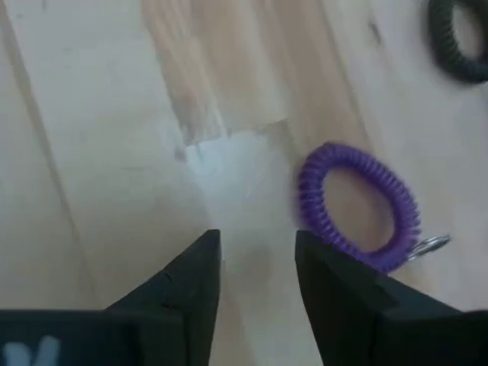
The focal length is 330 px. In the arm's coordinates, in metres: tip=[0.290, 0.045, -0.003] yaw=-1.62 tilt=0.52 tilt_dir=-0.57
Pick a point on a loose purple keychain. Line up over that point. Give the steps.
Loose purple keychain: at (359, 206)
Going straight down, the gripper lands at: (245, 238)
Offset right in the image ~ 0.050 m
Offset up in the image ~ 0.011 m
Image right, in the arm's axes = (cos(yaw), sin(yaw)) = (cos(-1.62), sin(-1.62)) = (-0.049, -0.999)
Image up, in the arm's axes = (-sin(yaw), cos(yaw)) = (0.999, -0.049)
Move = offset right * image right + offset up * image up = 0.050 * (-0.049, -0.999) + 0.011 * (0.999, -0.049) = (0.009, -0.050) m
Target = tip + move = (0.290, 0.045) + (0.009, -0.050) = (0.299, -0.005) m
Distance to move = sqrt(0.009**2 + (-0.050)**2) = 0.051 m
Already lined up (within 0.02 m)? 0.051 >= 0.02, so no
